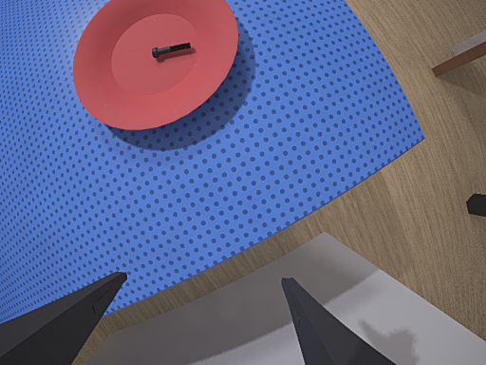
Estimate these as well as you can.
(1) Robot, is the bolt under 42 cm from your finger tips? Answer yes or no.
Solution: Yes
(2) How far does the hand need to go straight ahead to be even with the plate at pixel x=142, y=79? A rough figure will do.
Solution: ~9 cm
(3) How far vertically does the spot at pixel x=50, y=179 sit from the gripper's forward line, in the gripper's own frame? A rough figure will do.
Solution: Up by 5 cm
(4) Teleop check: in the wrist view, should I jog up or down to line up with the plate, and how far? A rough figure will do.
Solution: Up by 13 cm
